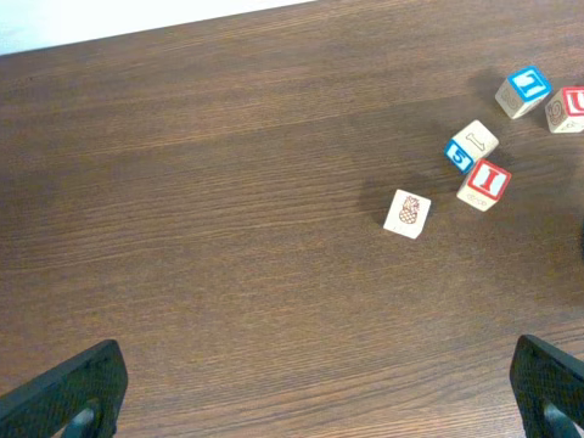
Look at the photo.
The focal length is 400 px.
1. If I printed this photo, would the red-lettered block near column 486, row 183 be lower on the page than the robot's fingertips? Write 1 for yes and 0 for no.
0.
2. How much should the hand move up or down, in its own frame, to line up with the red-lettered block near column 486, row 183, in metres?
It's 0.049 metres down.
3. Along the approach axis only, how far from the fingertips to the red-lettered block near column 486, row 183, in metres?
0.248 metres from the fingertips.
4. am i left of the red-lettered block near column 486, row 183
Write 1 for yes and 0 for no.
1
